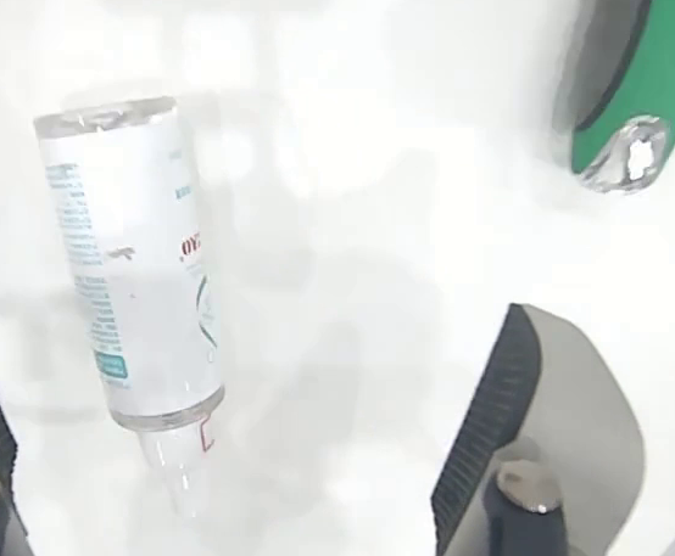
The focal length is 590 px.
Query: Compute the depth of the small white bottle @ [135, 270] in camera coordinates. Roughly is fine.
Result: Approx. 6 inches.
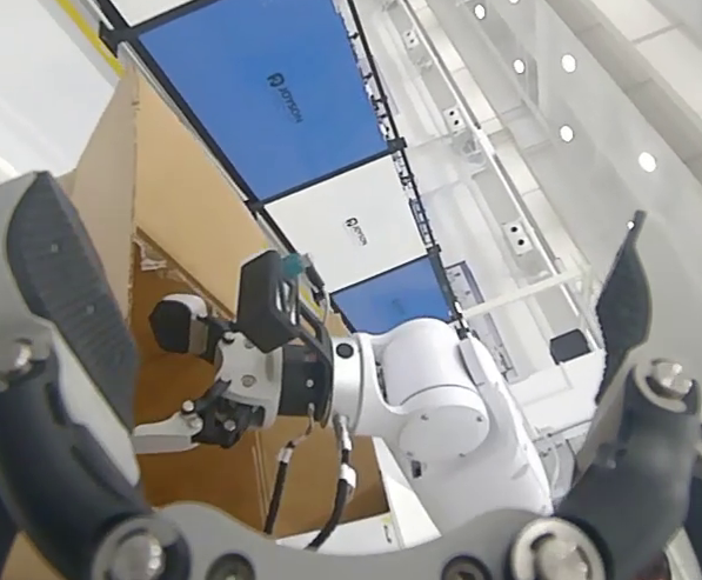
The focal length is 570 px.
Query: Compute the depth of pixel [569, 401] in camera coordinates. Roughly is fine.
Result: Approx. 256 inches.
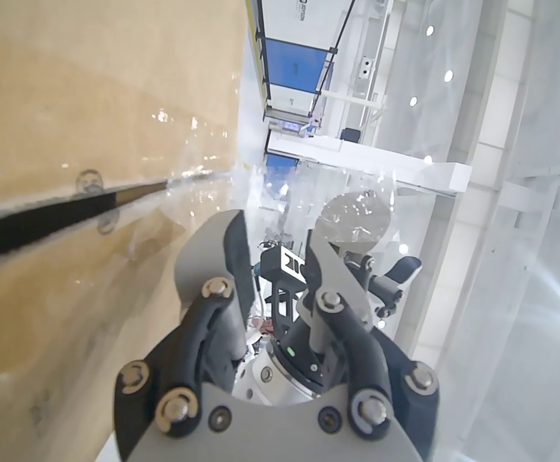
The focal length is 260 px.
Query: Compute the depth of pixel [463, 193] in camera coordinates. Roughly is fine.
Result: Approx. 273 inches.
